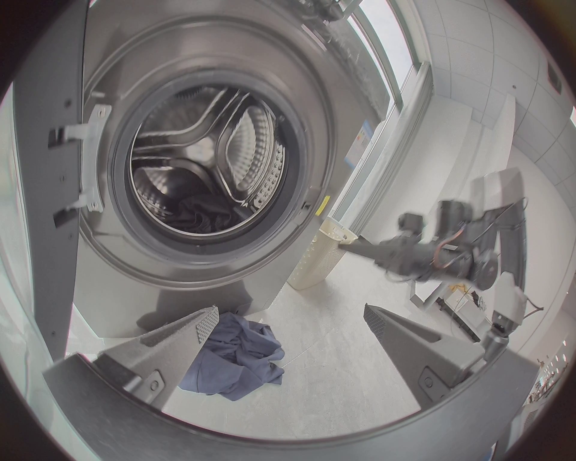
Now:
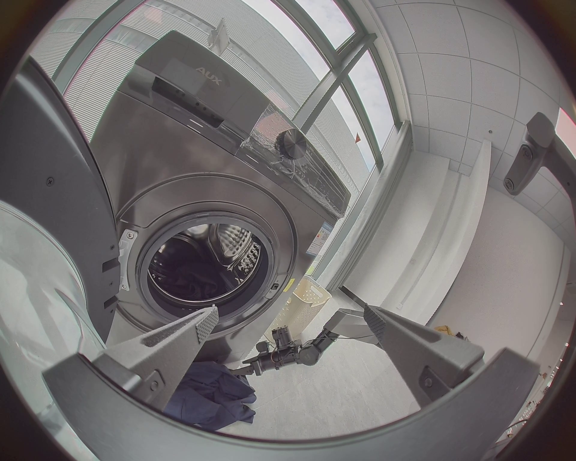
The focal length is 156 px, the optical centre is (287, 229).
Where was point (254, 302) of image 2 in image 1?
[279, 229]
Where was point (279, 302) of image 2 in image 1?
[309, 230]
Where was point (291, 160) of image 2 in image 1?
[327, 21]
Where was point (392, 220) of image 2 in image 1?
[413, 166]
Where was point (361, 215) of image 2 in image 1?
[381, 157]
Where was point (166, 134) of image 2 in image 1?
out of view
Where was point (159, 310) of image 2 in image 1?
[150, 242]
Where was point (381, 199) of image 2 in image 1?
[402, 142]
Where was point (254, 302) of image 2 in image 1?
[279, 228]
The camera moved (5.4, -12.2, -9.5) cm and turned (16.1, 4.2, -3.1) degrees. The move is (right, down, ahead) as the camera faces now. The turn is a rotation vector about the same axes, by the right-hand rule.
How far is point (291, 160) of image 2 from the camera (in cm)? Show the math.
Same point in image 1: (327, 21)
Lens distortion: too large to triangulate
Estimated depth ≈ 28.5 cm
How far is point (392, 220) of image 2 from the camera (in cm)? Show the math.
Same point in image 1: (413, 166)
Lens distortion: too large to triangulate
Estimated depth ≈ 213.2 cm
